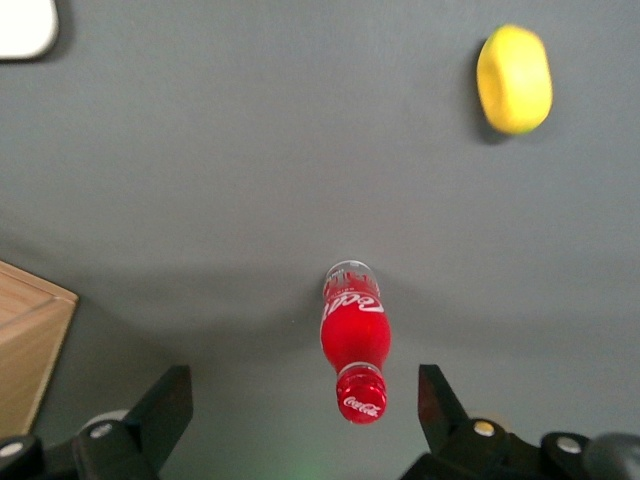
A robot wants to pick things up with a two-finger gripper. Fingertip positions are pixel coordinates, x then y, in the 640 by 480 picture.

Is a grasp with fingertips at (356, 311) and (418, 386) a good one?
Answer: No

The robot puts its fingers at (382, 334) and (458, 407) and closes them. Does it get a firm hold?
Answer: No

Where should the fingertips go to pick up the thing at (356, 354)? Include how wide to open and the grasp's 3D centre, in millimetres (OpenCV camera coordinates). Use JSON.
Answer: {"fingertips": [[324, 392], [395, 354]], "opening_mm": 49, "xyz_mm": [21, 80, 231]}

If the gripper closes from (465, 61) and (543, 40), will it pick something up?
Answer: Yes

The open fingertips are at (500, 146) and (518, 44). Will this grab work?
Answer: No

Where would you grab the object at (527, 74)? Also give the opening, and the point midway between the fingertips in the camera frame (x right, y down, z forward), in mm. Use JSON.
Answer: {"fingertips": [[472, 125], [546, 46]], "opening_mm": 85, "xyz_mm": [158, -132, 326]}

